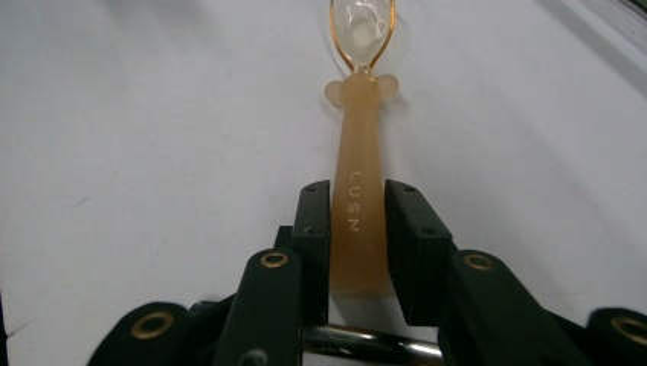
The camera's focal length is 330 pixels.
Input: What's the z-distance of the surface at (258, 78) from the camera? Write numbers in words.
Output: fourteen centimetres
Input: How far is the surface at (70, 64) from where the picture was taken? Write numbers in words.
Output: fifteen centimetres
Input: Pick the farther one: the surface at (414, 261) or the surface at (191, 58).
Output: the surface at (191, 58)
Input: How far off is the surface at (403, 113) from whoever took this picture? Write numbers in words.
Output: thirteen centimetres
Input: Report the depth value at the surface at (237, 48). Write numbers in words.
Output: fifteen centimetres
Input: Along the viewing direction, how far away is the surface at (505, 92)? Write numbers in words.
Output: thirteen centimetres
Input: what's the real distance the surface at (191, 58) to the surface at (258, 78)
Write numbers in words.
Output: three centimetres
